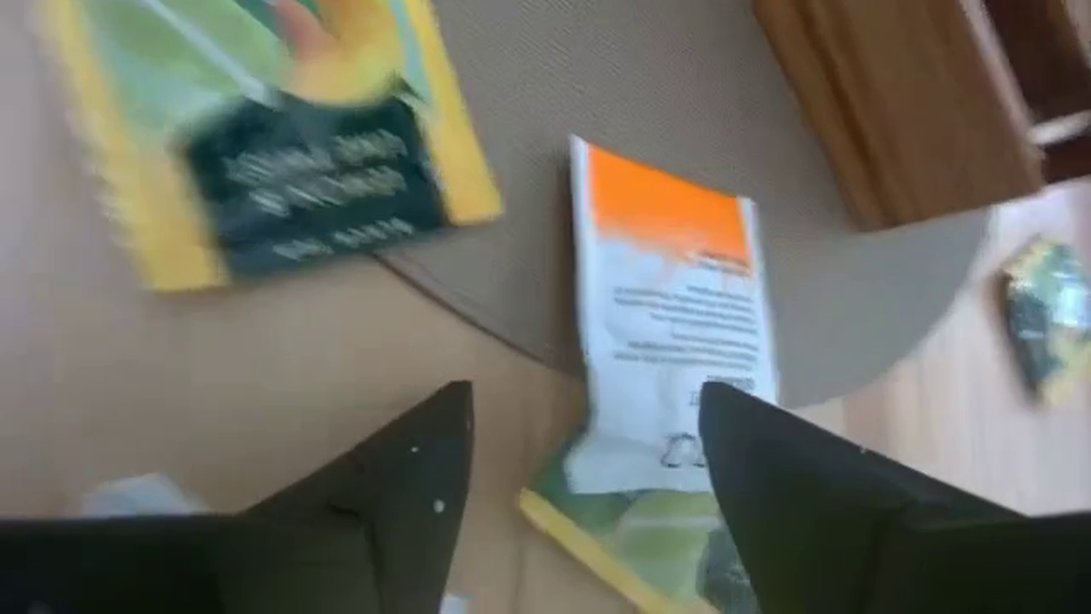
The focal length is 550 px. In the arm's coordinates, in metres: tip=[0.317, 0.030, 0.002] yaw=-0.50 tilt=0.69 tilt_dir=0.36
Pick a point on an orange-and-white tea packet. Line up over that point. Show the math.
Orange-and-white tea packet: pixel (669, 316)
Spot straight below the gripper: (548, 402)
Offset right in the image ~ 0.028 m
Offset up in the image ~ 0.020 m
Image right, in the arm's axes = (cos(yaw), sin(yaw)) = (cos(-0.50), sin(-0.50)) = (0.878, -0.479)
Image up, in the arm's axes = (-sin(yaw), cos(yaw)) = (0.479, 0.878)
Move = offset right * image right + offset up * image up = 0.028 * (0.878, -0.479) + 0.020 * (0.479, 0.878) = (0.034, 0.004) m
New position = tip + move = (0.317, 0.030) + (0.034, 0.004) = (0.351, 0.034) m
Distance to move = sqrt(0.034**2 + 0.004**2) = 0.034 m
Lined up already (within 0.02 m)? 0.034 >= 0.02, so no
